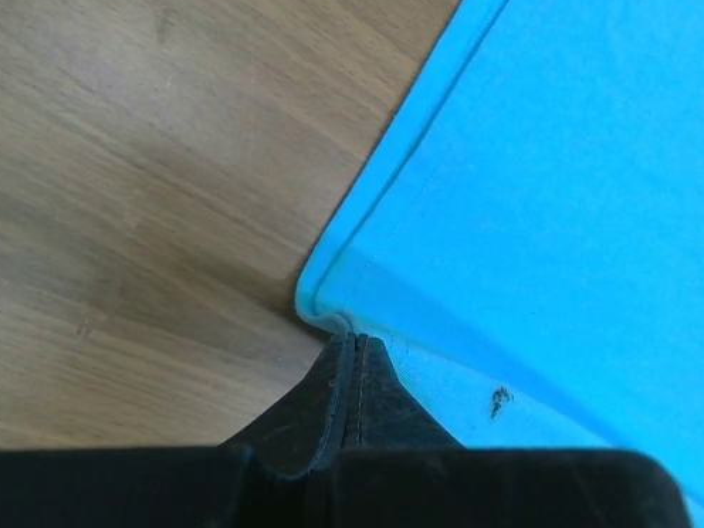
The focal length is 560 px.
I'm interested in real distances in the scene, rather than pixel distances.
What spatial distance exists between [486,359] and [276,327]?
9.6 cm

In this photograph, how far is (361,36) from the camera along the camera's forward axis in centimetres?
20.2

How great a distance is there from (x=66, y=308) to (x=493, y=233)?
163 mm

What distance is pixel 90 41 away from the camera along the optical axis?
175mm

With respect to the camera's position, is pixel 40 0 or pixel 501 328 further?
pixel 501 328

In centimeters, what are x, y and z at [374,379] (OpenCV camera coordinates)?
(0.4, 2.2, 10.6)

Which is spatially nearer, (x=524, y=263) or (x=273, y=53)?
(x=273, y=53)

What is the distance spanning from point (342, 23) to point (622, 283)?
6.93 inches

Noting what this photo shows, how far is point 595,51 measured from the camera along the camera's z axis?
236mm

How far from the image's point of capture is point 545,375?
0.256m

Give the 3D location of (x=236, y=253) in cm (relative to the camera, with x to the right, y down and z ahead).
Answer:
(-4.1, -0.4, 20.0)

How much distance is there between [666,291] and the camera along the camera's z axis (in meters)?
0.272

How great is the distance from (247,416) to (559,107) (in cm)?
18.1

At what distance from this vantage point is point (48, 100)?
0.570 ft

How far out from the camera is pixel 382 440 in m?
0.078

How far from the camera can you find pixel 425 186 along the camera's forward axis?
21.9 cm

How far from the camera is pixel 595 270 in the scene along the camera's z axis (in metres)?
0.255

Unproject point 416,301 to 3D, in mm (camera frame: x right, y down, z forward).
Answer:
(27, 15, 226)

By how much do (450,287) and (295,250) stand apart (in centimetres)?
6.8

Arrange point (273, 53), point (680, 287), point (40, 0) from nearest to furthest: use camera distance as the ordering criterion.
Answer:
point (40, 0)
point (273, 53)
point (680, 287)

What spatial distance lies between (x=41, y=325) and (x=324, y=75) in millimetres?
127

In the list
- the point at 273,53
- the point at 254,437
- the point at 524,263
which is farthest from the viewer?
the point at 524,263

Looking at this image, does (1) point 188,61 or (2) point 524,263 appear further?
(2) point 524,263
